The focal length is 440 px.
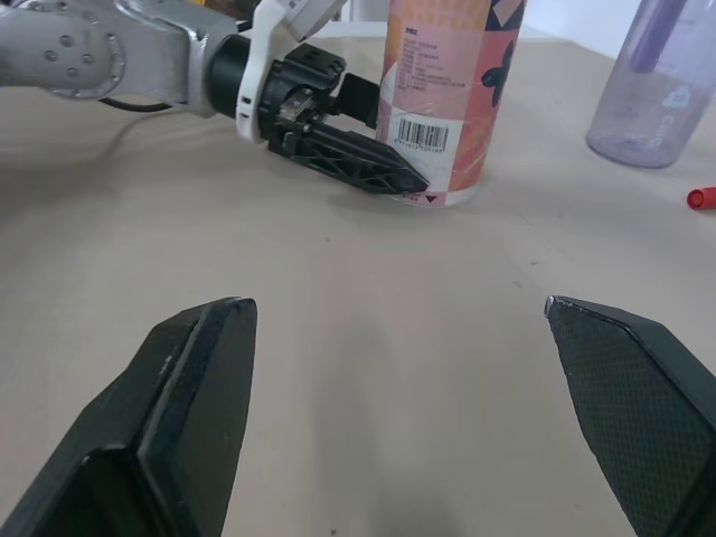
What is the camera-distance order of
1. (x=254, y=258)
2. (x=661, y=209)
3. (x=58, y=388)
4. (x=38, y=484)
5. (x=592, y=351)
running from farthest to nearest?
(x=661, y=209) > (x=254, y=258) > (x=58, y=388) > (x=592, y=351) > (x=38, y=484)

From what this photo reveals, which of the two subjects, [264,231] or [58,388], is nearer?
[58,388]

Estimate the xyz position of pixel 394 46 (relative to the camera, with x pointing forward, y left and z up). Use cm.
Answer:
(22.4, -1.7, 11.6)

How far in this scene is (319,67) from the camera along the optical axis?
0.245m

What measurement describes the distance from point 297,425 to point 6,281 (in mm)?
143

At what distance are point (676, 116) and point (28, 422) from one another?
392 millimetres

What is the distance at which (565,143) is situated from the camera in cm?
35.6

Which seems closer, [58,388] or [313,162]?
[58,388]

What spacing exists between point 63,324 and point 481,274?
0.591 feet

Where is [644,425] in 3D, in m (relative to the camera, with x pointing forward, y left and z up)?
(0.069, -0.045, -0.025)

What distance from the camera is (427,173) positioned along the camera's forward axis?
0.246m

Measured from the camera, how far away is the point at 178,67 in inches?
9.87

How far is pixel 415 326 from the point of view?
0.597 ft

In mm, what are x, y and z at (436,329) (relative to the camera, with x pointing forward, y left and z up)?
(181, -31, -24)

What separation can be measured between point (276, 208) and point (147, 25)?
122mm

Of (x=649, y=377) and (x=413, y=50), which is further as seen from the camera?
(x=413, y=50)

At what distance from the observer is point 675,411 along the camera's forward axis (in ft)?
0.207

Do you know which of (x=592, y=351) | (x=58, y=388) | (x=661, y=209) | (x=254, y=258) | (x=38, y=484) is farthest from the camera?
(x=661, y=209)

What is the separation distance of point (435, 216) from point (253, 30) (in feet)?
0.458

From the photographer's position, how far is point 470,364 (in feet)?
0.550

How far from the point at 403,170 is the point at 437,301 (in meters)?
0.085

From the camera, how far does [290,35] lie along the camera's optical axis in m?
0.236

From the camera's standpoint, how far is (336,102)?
0.290m
